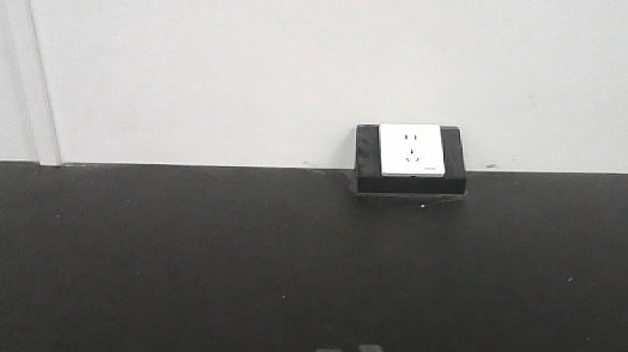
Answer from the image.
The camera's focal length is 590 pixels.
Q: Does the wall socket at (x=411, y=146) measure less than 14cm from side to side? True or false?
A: true
